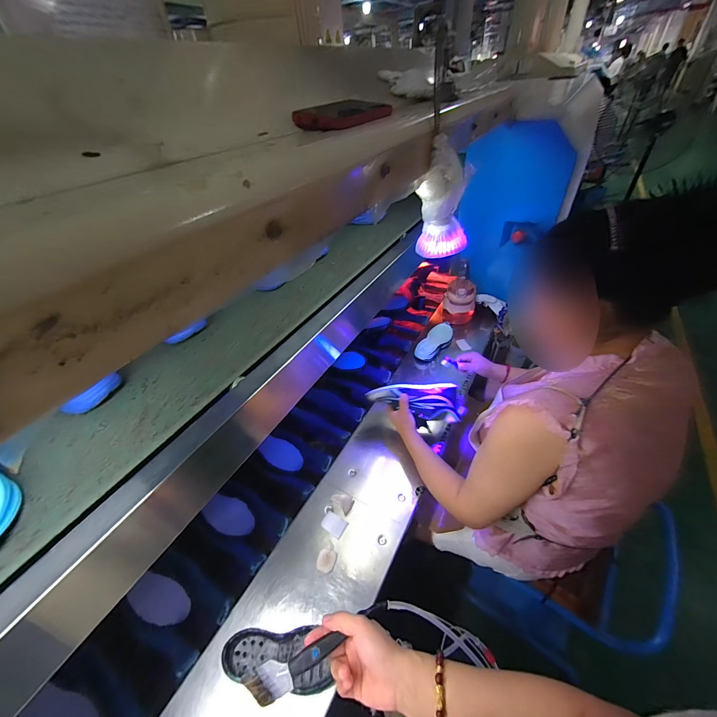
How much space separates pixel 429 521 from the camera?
841 millimetres

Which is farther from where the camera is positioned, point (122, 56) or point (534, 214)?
point (534, 214)

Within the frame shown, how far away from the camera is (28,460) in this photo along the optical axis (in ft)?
1.34

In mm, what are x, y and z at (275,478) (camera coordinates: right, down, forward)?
(-220, 318, 823)

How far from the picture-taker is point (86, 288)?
16.8 cm

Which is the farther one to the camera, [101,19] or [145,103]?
[101,19]

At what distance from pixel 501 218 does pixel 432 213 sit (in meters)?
0.70

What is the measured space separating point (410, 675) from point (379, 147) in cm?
59.8

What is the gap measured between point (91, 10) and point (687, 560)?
94.83 inches

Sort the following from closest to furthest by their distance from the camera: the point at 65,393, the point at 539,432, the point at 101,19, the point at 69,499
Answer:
the point at 65,393 < the point at 69,499 < the point at 539,432 < the point at 101,19

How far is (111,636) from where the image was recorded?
592mm

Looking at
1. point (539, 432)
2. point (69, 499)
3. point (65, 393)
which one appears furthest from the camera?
point (539, 432)

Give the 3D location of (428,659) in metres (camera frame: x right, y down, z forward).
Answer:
(0.076, 0.327, 0.336)

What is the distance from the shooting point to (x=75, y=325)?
16.7 centimetres

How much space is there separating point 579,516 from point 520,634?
0.79 m

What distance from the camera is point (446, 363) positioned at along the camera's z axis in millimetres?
848

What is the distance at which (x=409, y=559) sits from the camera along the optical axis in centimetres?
113.3

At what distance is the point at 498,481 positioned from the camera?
53.8 cm

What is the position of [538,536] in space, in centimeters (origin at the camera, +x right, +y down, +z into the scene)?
(37.0, 36.6, 63.5)

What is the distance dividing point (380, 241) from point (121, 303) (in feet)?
2.62

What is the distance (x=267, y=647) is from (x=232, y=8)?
1.28 m

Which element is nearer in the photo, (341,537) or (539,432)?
(539,432)

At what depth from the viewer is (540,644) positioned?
3.205ft
